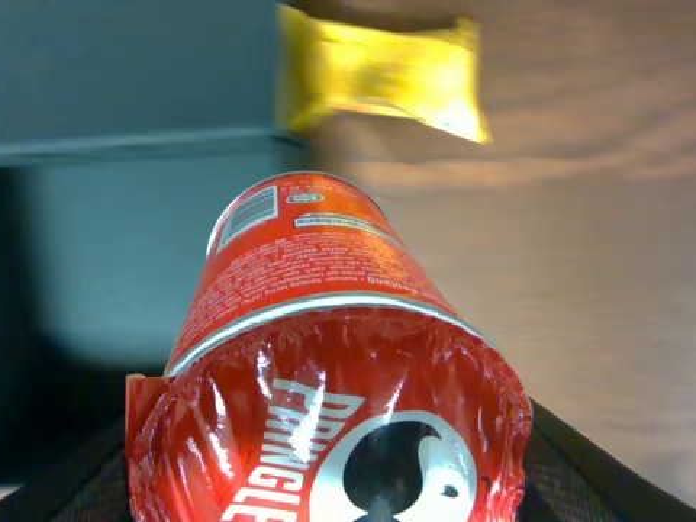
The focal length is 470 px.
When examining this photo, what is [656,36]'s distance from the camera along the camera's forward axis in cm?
26.2

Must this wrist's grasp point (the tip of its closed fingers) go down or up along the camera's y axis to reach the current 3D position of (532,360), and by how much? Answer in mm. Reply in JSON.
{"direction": "down", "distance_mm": 29}

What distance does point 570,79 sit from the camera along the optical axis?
0.269 meters

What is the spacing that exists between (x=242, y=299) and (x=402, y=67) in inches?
8.50

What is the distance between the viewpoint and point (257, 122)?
208mm

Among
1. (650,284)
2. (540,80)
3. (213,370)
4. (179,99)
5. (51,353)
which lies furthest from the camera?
(51,353)

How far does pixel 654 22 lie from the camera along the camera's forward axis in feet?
0.855

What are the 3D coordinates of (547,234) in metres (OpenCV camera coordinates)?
(0.120, -0.016, 0.287)

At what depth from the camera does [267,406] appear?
7.3 cm

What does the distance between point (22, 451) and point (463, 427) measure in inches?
12.18

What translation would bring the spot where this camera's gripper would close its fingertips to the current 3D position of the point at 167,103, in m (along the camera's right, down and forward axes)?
(-0.080, -0.108, 0.119)

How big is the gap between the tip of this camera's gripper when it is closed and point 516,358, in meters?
0.239

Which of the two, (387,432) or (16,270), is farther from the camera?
(16,270)

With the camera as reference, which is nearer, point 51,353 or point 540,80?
point 540,80

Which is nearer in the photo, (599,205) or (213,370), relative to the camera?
(213,370)

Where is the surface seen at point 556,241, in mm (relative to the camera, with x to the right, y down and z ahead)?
(125, -12, 288)

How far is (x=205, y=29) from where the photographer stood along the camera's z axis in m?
0.226

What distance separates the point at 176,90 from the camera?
0.709 ft

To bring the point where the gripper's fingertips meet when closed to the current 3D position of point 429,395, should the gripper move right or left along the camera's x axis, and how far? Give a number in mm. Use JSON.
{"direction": "right", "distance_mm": 17}

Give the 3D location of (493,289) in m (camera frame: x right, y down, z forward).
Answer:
(0.090, 0.018, 0.296)

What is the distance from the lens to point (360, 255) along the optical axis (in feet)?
0.304

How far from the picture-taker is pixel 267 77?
0.214 m

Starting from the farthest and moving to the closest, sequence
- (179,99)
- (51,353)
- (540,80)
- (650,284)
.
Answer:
(51,353)
(650,284)
(540,80)
(179,99)

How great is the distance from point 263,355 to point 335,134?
0.226m

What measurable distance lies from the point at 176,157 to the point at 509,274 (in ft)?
0.714

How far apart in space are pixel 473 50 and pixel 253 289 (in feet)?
0.785

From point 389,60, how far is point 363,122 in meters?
0.037
